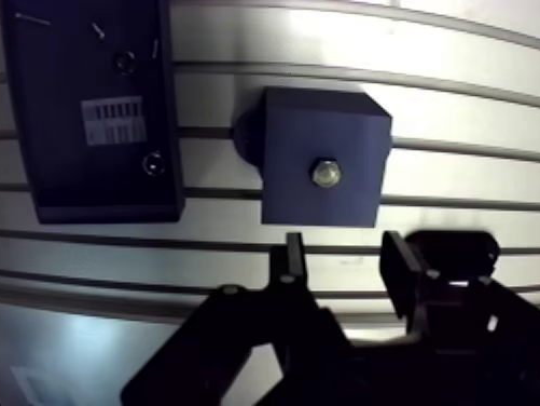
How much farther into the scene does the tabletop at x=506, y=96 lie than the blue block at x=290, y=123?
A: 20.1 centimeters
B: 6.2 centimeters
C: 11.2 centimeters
B
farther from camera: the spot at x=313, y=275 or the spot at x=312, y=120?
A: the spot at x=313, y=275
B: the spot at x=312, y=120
A
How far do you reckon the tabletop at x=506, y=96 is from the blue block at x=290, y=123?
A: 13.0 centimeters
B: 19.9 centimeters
B
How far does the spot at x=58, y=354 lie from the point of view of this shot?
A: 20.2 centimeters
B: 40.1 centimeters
B
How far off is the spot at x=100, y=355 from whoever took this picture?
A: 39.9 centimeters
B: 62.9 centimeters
A
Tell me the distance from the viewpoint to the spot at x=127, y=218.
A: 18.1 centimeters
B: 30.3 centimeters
B
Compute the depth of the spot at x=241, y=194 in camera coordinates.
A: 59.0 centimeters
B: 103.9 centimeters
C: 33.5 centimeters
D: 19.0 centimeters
C
